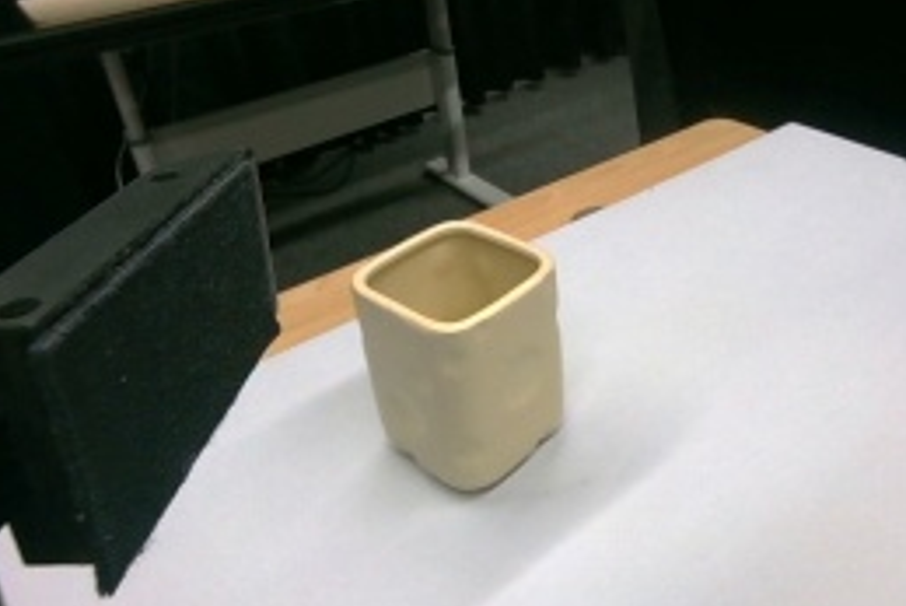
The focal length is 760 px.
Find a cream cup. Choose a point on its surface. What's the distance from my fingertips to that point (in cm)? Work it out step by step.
Where the fingertips would meet: pixel (631, 227), depth ~ 11.2 cm
Cream cup: pixel (456, 359), depth ~ 33.7 cm
Ahead = object depth - fingertip depth = 33.7 - 11.2 = 22.5 cm
Right of the fingertips ~ -5.7 cm
Down from the fingertips ~ 6.2 cm
Total distance = sqrt(ahead**2 + right**2 + down**2) = sqrt(22.5**2 + (-5.7)**2 + 6.2**2) = 24.0 cm
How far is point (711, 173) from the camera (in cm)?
68.8
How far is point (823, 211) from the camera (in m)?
0.62
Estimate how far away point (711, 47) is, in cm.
159.6
